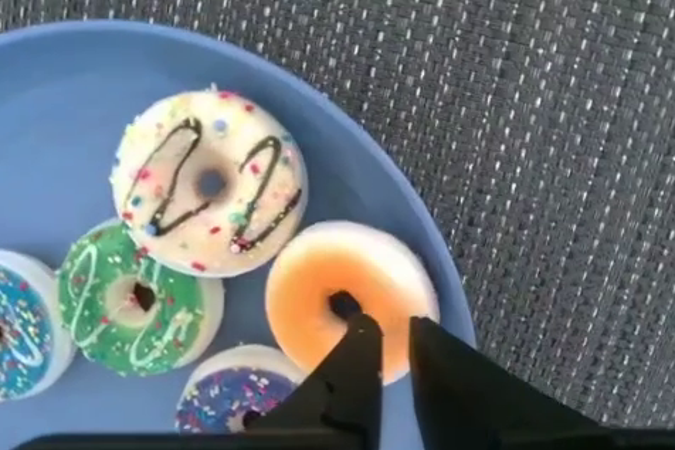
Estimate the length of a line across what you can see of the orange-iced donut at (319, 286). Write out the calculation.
True size ≈ 4.3 cm
Edges: (267, 289), (438, 313)
Size in the image = sqrt((438 - 267)^2 + (313 - 289)^2) = 173 px
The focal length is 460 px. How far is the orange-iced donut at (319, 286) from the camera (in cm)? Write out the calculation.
Depth = focal length * true size / size in the image = 460 * 4.3 / 173 = 11.4 cm
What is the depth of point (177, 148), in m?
0.111
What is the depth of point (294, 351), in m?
0.120
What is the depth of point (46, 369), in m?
0.135
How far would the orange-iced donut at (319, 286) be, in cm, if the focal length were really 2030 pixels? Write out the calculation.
Depth = focal length * true size / size in the image = 2030 * 4.3 / 173 = 50.5 cm
